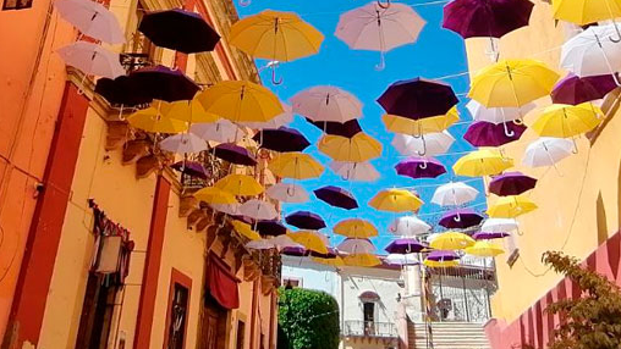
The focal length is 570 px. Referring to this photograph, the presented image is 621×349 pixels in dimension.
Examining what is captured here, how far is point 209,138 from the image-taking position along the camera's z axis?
9.65 m

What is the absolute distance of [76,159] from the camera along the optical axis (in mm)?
7884

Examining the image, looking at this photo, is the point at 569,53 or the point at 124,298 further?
the point at 124,298

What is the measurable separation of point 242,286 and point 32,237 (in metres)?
10.9

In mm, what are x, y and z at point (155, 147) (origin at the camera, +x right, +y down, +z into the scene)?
(-2704, -502, 9813)

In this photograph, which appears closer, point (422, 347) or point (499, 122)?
point (499, 122)

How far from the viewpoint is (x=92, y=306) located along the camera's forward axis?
859 centimetres

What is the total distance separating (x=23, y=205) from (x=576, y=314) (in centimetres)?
606

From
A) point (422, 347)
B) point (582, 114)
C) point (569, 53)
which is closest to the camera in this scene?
point (569, 53)

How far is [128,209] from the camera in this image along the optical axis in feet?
31.6

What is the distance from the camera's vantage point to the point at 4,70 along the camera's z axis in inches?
251

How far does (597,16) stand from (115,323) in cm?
781

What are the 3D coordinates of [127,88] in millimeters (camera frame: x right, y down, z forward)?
(-2514, -1196, 7639)

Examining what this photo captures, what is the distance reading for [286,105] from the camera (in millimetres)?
8881

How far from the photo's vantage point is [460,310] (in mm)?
37523

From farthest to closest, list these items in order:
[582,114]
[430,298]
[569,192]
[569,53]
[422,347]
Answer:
[430,298] > [422,347] > [569,192] > [582,114] > [569,53]

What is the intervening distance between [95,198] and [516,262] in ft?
36.7

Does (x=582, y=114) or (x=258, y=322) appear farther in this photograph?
(x=258, y=322)

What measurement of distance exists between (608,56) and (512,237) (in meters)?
9.94

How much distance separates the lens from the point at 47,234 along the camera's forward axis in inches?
282

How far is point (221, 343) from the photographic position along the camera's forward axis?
1492 cm

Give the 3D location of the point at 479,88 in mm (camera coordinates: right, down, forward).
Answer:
(2278, -1183, 7621)

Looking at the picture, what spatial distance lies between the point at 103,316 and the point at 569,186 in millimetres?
8222
